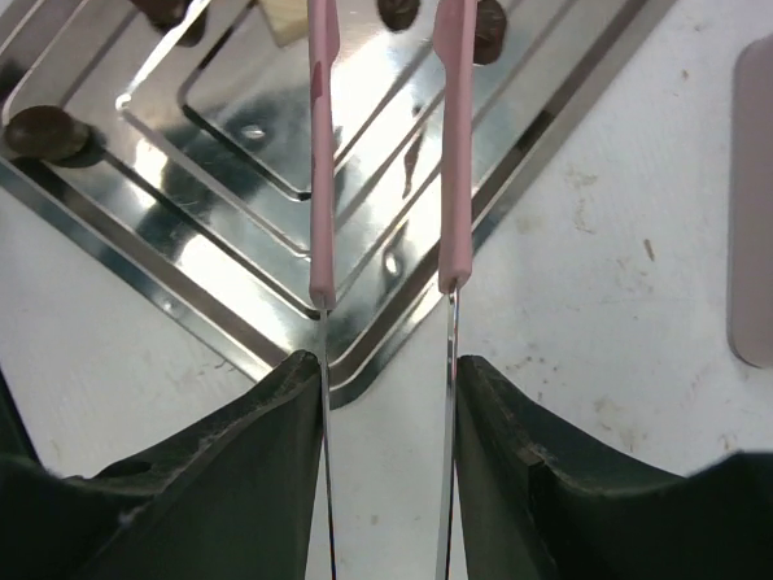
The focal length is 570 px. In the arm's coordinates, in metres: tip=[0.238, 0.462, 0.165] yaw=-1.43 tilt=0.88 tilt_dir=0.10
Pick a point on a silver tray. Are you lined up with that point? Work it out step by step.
Silver tray: at (186, 212)
Going straight down, the gripper lands at: (378, 331)
Offset right in the picture: about -0.100 m
Offset up in the picture: about 0.063 m
Picture right, in the arm's axes = (cos(yaw), sin(yaw)) = (cos(-1.43), sin(-1.43)) = (0.140, -0.990)
Picture up, in the arm's axes = (-sin(yaw), cos(yaw)) = (0.990, 0.140)
Move = offset right * picture right + offset up * picture up = -0.100 * (0.140, -0.990) + 0.063 * (0.990, 0.140) = (0.048, 0.108) m
Target = tip + move = (0.238, 0.462) + (0.048, 0.108) = (0.286, 0.570) m
Distance to move = sqrt(0.048^2 + 0.108^2) = 0.118 m
Lined up (within 0.02 m)? 0.118 >= 0.02, so no
